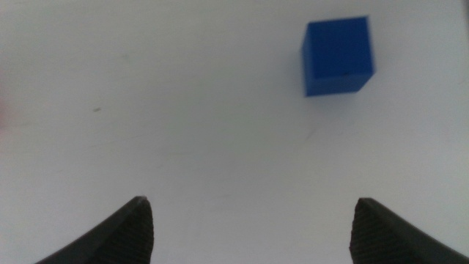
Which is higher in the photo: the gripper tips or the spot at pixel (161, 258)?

The gripper tips.

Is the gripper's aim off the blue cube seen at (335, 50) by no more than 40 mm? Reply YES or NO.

NO.

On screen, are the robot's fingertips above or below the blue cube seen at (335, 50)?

Below.

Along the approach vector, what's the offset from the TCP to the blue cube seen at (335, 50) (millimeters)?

185 mm.

